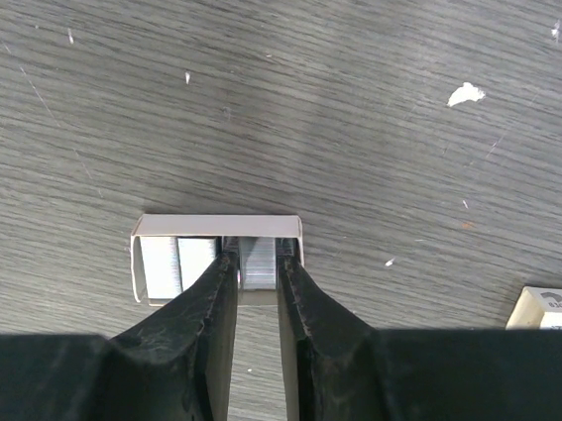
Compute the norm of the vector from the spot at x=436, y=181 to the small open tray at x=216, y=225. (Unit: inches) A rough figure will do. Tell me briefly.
Around 3 in, point to point.
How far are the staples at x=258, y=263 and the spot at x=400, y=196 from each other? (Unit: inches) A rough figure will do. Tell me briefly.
Straight line: 2 in.
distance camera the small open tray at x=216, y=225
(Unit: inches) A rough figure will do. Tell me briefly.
Its depth is about 6 in.
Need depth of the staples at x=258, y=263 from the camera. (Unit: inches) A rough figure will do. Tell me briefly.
6 in from the camera.
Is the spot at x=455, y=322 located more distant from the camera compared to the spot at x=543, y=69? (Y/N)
Y.
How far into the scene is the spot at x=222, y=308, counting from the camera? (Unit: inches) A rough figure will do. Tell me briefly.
4 in or so.
